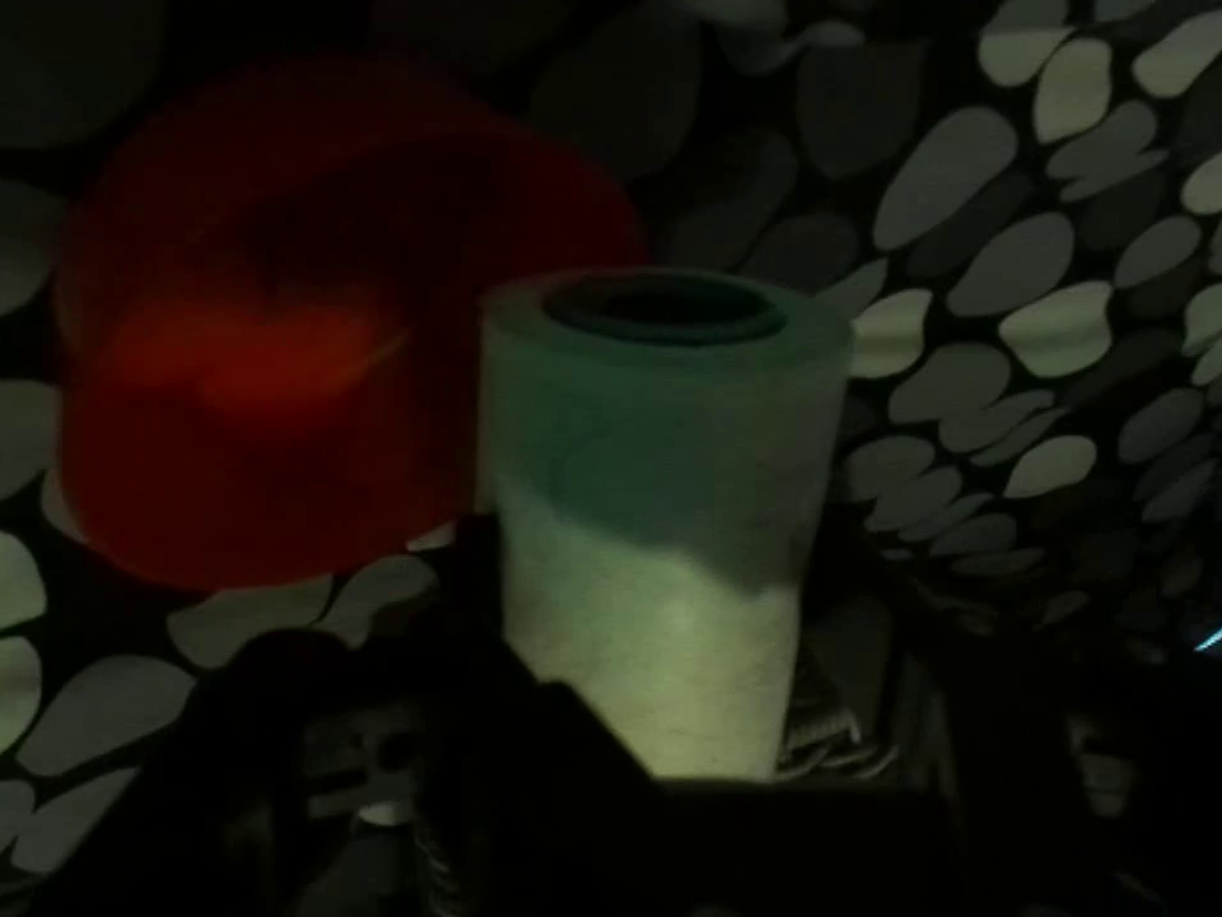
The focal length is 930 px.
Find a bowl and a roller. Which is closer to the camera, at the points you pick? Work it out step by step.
Bowl: at (252, 433), depth ≈ 22.2 cm
Roller: at (648, 510), depth ≈ 13.6 cm
Compare the depths: 13.6 < 22.2
Closer: roller
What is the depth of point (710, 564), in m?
0.140
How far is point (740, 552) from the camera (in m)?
0.140
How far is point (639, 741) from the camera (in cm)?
15.3
